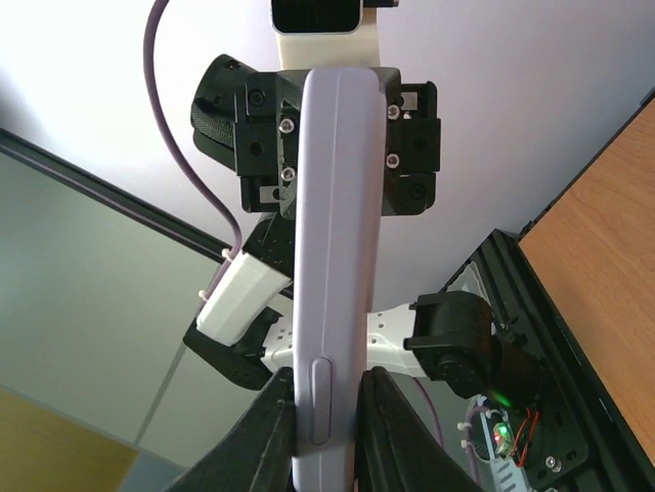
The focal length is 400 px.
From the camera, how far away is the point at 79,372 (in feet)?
3.76

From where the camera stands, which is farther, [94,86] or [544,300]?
[94,86]

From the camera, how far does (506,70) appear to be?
0.56 m

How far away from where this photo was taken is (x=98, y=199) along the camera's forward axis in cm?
75.3

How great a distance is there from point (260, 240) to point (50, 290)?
2.925ft

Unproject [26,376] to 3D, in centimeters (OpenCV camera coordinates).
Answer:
(-90.7, 39.9, 119.3)

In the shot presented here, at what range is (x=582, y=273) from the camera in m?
0.45

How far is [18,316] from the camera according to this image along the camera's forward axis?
3.411 feet

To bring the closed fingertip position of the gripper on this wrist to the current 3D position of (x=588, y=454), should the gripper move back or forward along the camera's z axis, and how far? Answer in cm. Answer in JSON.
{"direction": "forward", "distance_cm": 23.2}

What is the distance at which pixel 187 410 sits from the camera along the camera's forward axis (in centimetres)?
119.4

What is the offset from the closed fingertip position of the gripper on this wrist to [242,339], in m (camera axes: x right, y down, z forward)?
(-0.104, 0.083, 0.389)

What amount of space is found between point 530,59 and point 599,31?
0.278ft

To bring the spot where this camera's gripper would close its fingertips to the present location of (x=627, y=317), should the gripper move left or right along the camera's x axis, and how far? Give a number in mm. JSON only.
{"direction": "right", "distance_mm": 279}

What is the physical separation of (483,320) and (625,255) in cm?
16.7

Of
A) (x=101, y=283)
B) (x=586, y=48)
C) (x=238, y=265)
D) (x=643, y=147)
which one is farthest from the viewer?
(x=101, y=283)

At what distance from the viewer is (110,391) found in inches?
46.41

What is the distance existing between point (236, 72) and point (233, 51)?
0.37 metres

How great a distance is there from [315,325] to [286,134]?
13.1 cm

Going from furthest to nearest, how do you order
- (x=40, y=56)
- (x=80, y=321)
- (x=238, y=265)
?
1. (x=80, y=321)
2. (x=40, y=56)
3. (x=238, y=265)

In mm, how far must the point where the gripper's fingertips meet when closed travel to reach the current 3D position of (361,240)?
43

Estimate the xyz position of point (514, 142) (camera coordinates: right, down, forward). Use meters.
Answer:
(0.285, -0.153, 0.605)

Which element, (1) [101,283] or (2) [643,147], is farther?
(1) [101,283]

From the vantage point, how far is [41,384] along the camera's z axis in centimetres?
120.7

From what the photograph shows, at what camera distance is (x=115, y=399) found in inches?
47.24

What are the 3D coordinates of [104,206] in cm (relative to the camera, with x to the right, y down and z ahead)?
(-45.1, -7.6, 80.7)

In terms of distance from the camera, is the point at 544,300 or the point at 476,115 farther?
the point at 476,115

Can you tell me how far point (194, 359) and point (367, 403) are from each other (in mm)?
1083
